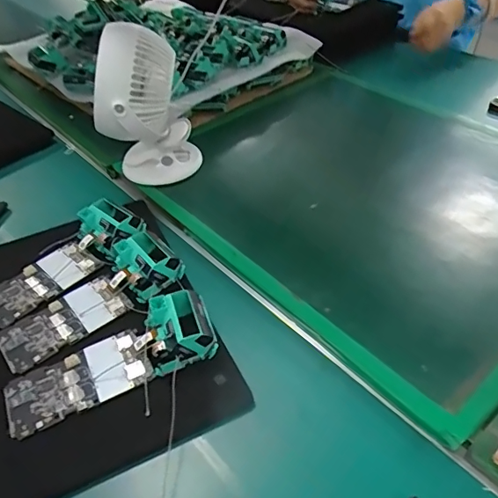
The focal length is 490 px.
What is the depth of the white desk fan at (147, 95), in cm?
62.8
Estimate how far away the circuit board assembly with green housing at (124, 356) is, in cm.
46.6
